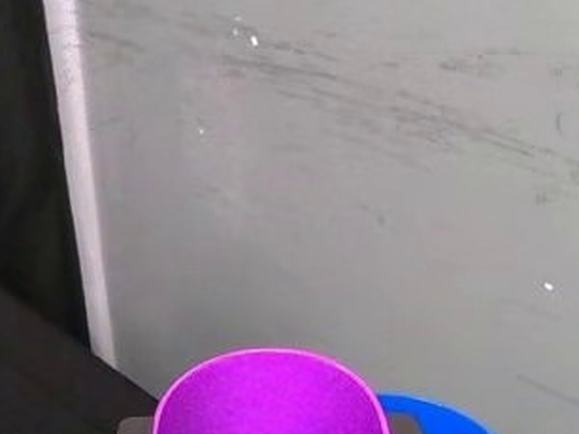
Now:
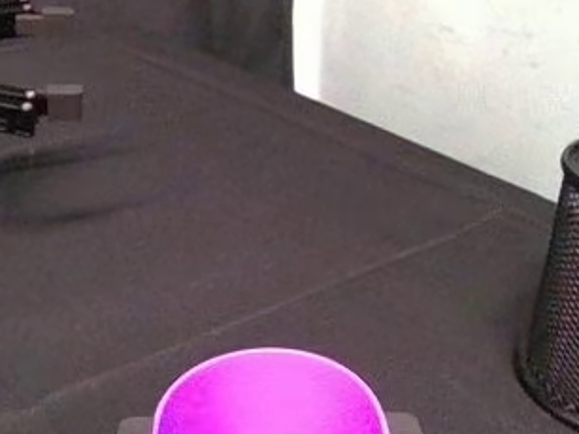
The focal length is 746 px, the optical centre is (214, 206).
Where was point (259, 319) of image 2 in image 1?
out of view
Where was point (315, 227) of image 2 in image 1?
out of view
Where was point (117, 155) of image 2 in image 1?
out of view
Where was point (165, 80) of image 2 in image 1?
out of view
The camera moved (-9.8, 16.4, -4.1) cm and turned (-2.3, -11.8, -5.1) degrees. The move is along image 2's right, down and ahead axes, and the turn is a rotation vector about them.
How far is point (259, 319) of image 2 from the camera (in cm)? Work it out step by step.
In image 1: out of view, so can't triangulate
Depth ≈ 36.4 cm
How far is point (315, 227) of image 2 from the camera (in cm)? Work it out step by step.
In image 1: out of view, so can't triangulate
Depth ≈ 44.8 cm
